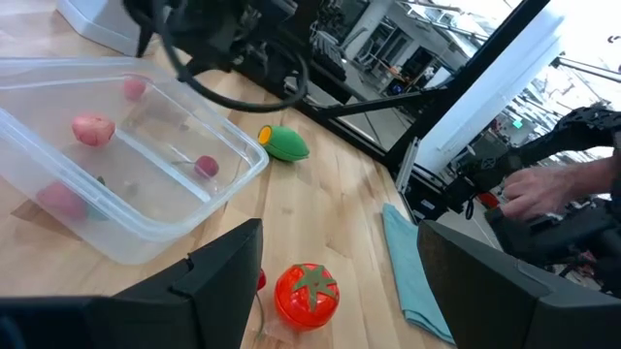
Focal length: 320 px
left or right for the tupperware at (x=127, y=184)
Left

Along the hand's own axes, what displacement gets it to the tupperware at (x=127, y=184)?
Left 18.0 centimeters, down 4.8 centimeters, forward 16.9 centimeters

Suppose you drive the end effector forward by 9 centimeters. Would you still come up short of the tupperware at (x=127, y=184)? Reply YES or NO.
YES

